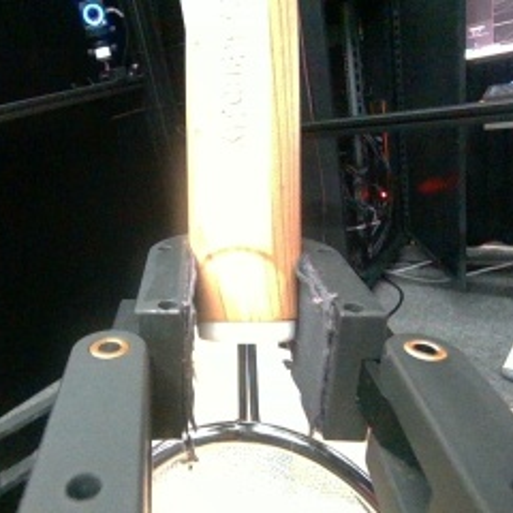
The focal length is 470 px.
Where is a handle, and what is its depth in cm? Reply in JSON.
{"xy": [240, 161], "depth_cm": 9.6}
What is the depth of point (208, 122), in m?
0.096
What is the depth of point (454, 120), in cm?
92.2
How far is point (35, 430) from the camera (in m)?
0.066
